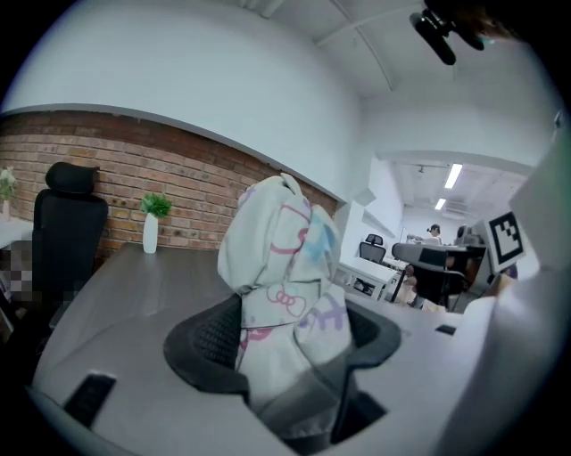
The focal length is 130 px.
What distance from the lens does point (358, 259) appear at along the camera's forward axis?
172.4 centimetres

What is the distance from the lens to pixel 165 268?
18.43 inches

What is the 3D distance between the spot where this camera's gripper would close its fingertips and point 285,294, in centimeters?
4.9

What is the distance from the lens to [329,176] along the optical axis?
1234 mm

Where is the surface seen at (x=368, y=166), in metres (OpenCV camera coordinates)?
(0.978, -0.727, 1.363)

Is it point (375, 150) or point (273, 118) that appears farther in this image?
point (375, 150)

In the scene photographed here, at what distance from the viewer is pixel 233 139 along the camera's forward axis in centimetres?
65.5

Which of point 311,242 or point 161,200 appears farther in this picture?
point 161,200

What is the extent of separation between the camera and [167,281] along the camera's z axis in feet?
1.30

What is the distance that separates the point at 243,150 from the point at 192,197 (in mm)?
429

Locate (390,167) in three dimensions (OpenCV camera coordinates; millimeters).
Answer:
(2595, -1499, 2665)

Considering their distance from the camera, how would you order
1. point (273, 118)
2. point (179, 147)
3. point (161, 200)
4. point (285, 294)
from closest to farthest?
point (285, 294) < point (161, 200) < point (179, 147) < point (273, 118)

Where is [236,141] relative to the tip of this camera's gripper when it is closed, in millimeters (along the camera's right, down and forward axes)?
(-281, -554, 560)

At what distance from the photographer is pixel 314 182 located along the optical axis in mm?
1124

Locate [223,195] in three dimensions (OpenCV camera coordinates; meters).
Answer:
(-0.399, -0.216, 0.823)

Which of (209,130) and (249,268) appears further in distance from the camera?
(209,130)

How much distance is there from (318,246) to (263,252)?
0.03m

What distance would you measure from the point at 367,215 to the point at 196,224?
99.67 inches

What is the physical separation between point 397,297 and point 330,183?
3056mm

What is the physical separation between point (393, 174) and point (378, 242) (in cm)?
218.5

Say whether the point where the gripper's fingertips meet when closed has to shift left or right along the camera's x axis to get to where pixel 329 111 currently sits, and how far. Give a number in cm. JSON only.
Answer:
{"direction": "right", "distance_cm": 44.4}

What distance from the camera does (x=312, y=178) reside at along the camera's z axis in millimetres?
1091

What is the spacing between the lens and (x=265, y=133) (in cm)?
75.9

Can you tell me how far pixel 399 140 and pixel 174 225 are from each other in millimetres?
2354

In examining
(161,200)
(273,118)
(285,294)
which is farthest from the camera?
(273,118)

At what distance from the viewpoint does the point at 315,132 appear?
1.01 metres

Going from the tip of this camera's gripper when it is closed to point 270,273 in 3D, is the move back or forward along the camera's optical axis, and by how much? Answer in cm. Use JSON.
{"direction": "back", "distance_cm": 4.1}
